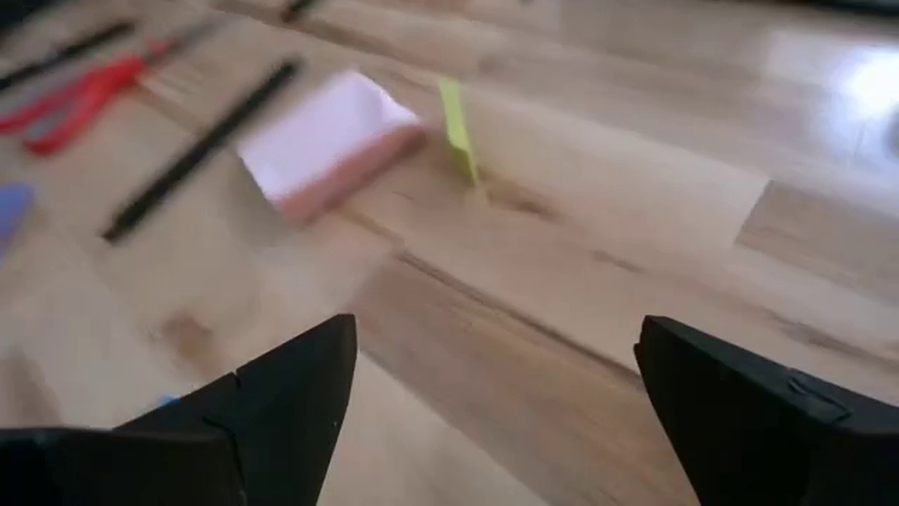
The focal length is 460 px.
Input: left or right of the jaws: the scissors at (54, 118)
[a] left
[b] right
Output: [a] left
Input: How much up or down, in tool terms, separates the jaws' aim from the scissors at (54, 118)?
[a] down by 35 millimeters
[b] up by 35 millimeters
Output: [b] up by 35 millimeters
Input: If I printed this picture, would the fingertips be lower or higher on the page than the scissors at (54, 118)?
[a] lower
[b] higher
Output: [a] lower
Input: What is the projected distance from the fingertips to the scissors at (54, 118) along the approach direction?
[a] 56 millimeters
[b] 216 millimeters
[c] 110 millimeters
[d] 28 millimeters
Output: [b] 216 millimeters
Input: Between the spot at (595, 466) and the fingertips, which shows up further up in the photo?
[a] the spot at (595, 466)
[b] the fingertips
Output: [b] the fingertips
